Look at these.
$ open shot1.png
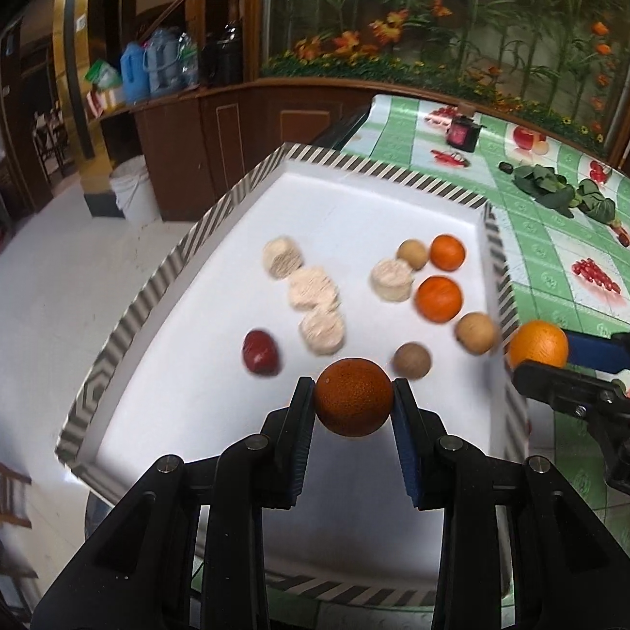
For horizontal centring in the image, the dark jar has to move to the left.
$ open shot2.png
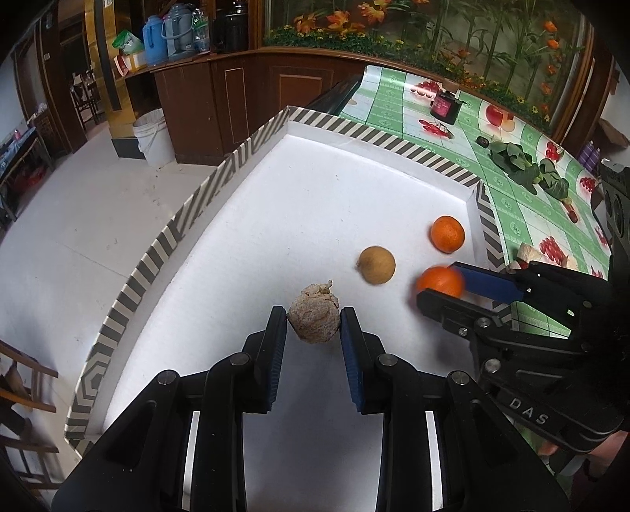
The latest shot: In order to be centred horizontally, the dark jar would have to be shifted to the left.
